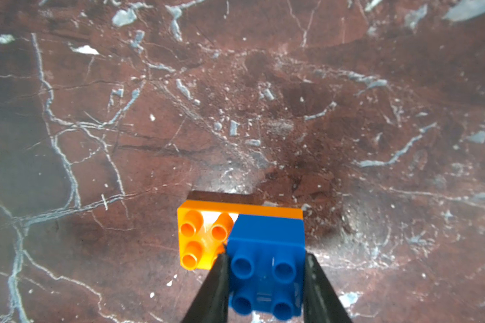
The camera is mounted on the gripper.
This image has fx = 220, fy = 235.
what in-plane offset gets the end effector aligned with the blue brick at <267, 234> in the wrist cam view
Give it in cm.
0.1cm right, 1.1cm up
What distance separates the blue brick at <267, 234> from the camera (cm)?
Approximately 9.5cm
